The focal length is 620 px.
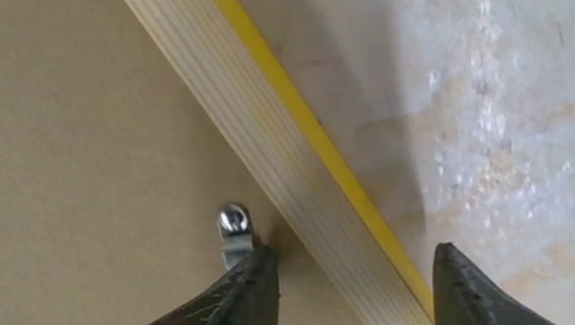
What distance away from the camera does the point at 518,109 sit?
0.15 m

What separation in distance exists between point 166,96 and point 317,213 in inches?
1.76

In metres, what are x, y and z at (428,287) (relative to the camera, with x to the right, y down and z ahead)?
(0.039, 0.034, 0.165)

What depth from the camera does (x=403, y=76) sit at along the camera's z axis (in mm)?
145

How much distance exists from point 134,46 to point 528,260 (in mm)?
114

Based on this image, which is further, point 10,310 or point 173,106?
point 10,310

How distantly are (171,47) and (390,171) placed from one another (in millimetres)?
60

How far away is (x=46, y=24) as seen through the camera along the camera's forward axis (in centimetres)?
14.3

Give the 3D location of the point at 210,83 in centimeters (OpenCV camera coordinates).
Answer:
(-1.6, -1.7, 13.9)

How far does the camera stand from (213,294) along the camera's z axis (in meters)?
0.11

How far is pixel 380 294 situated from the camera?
0.16 m

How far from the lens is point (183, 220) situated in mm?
160

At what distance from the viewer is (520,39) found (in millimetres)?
140

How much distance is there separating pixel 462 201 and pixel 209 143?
2.59 inches

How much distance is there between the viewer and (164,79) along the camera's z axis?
14.6 centimetres

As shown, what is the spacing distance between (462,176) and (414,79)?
1.13 inches

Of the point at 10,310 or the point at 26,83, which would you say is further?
the point at 10,310

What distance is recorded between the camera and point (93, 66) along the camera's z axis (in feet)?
0.48

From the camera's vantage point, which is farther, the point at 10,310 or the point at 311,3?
the point at 10,310

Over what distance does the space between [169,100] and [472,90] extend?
0.07 meters

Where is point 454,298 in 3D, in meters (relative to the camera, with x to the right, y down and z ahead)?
(0.031, 0.025, 0.111)
